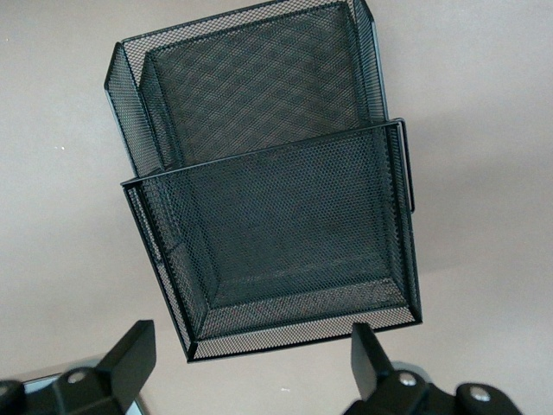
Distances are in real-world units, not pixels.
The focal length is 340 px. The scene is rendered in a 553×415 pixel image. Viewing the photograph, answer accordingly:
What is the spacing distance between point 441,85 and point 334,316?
30.3cm

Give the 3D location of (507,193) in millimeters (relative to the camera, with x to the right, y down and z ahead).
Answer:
(304, -21, 440)

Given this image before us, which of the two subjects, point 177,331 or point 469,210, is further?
point 469,210

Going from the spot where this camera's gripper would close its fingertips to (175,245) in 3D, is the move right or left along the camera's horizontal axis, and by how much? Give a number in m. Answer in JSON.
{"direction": "left", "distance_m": 0.103}

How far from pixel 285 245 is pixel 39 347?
438 millimetres

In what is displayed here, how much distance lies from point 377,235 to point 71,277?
0.45 meters

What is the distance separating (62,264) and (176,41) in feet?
1.18

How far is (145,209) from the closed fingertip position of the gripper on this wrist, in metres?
0.20

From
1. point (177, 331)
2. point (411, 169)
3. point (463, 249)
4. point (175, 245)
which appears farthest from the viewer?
point (463, 249)

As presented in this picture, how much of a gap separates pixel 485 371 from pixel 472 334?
7.6 centimetres

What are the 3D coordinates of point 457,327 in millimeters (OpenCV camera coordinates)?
(271, 179, 502)

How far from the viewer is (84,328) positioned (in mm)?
523

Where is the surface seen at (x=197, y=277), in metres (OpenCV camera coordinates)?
(-0.101, 0.085, 0.415)

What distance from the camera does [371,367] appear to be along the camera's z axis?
0.12m

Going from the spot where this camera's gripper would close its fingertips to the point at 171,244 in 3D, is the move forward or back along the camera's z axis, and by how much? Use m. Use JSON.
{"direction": "forward", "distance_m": 0.198}

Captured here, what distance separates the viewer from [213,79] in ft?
1.35

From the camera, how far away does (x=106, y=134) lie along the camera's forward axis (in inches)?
17.12

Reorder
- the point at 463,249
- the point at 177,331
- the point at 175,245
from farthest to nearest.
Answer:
the point at 463,249 → the point at 175,245 → the point at 177,331

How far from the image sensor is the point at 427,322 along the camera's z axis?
0.50m

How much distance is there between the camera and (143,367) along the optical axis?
0.14 metres

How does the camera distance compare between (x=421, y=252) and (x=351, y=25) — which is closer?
(x=351, y=25)

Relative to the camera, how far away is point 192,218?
0.43 metres

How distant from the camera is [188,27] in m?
0.34

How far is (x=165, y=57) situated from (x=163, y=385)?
0.50 m

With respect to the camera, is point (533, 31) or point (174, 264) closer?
point (174, 264)

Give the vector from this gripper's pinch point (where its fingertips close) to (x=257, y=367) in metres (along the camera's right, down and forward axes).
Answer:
(-0.022, 0.194, 0.370)

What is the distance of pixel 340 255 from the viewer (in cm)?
47.2
